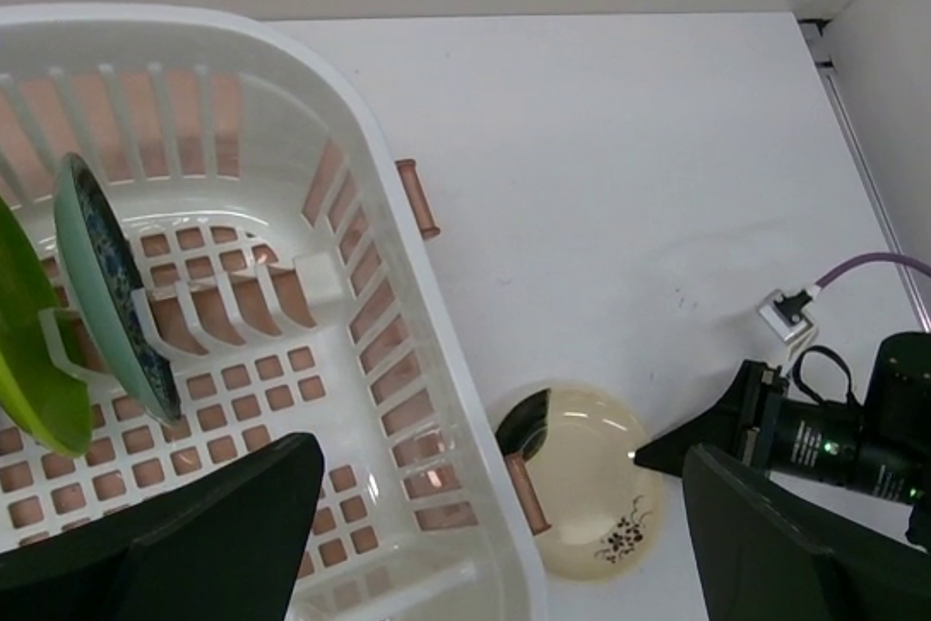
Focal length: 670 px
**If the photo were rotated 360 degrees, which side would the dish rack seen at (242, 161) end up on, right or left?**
Left

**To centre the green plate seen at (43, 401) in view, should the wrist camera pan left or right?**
Left

